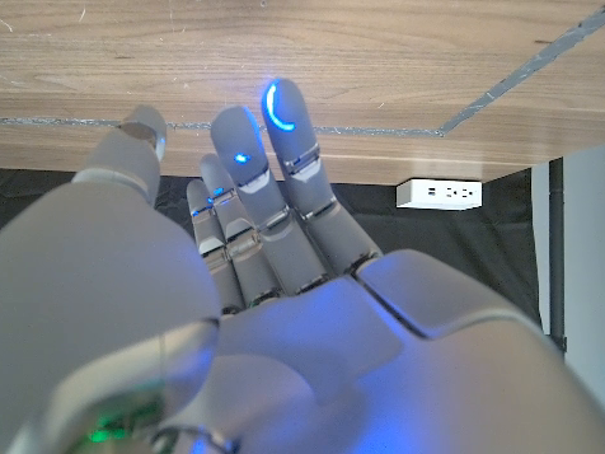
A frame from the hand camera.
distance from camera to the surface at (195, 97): 303 mm
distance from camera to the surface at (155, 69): 255 mm
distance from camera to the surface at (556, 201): 602 mm
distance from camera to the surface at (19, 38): 209 mm
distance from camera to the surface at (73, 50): 226 mm
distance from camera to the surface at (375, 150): 462 mm
